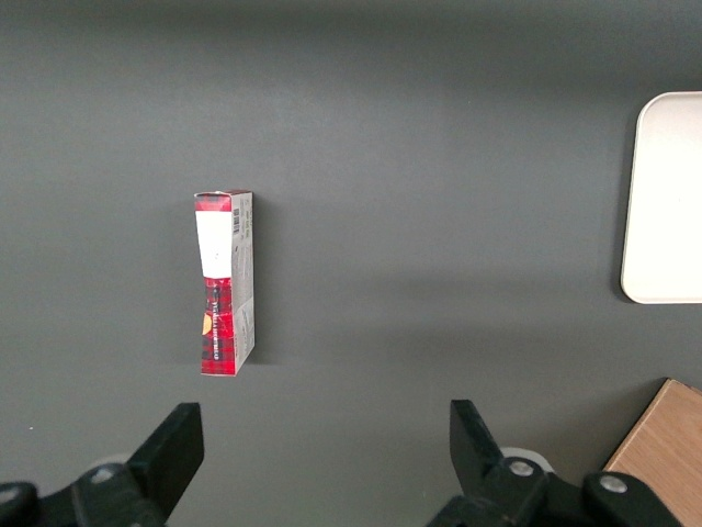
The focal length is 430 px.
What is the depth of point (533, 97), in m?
0.504
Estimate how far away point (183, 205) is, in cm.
52.0
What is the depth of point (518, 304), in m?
0.552
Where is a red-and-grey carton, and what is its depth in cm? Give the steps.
Location: (224, 280)
Edges: (223, 192), (227, 376)
Size in pixels = √((227 − 223)² + (376 − 192)²) = 184 px
Physical size ≈ 19.8 cm
Distance = focal length × physical size ÷ size in pixels = 430 × 19.8 ÷ 184 = 46.3 cm
